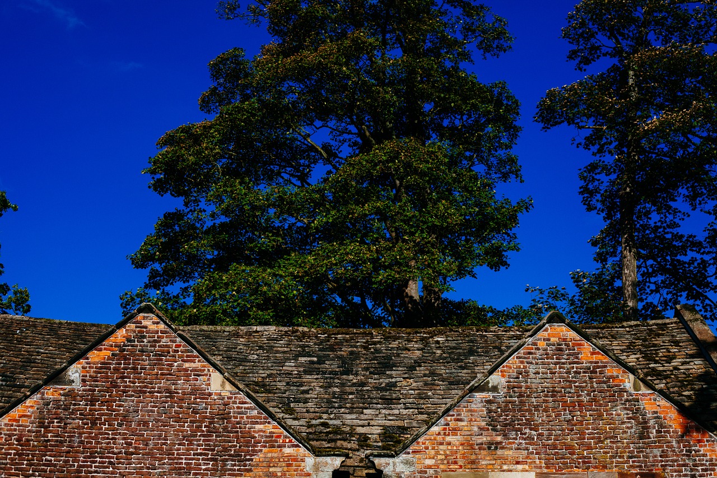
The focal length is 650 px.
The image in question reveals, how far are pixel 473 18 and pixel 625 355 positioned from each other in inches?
855

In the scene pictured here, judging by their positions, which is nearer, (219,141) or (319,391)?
(319,391)

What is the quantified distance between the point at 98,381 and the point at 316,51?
20229mm

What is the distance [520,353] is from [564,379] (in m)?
1.00

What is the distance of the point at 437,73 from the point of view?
2950 cm

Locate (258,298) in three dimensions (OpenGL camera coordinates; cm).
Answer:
(-376, -225, -2458)

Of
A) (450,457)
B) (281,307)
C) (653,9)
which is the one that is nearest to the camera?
(450,457)

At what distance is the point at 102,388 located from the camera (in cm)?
1287

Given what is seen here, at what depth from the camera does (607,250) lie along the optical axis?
3175cm

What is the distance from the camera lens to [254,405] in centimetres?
1270

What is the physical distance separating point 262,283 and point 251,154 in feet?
27.0

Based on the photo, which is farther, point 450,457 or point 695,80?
point 695,80

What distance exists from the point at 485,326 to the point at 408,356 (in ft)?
8.18

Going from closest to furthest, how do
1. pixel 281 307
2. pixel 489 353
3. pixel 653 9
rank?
1. pixel 489 353
2. pixel 281 307
3. pixel 653 9

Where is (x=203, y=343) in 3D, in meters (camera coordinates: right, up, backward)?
(-3.90, -2.64, -16.48)

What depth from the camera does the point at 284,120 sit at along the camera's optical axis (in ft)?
99.5

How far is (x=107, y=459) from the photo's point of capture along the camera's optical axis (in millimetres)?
12406

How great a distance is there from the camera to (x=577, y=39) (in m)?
31.8

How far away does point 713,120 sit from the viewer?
26.2 metres

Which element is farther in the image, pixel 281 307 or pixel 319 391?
pixel 281 307

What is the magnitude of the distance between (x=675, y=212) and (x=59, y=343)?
26.3 m

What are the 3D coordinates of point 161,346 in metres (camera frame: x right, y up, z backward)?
(-4.01, -2.18, -13.30)

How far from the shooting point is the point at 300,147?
31.9 metres
